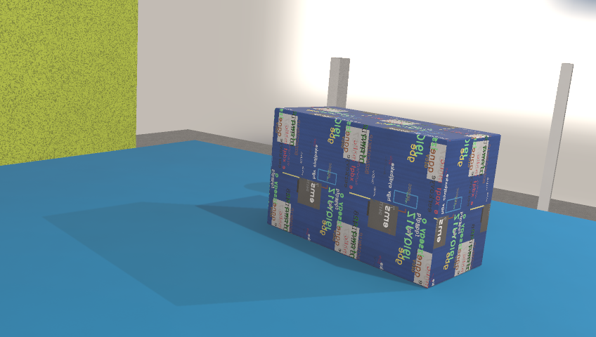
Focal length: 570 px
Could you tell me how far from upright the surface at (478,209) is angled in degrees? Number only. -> 0
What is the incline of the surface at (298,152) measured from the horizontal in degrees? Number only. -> 90
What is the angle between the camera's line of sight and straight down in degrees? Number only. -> 78
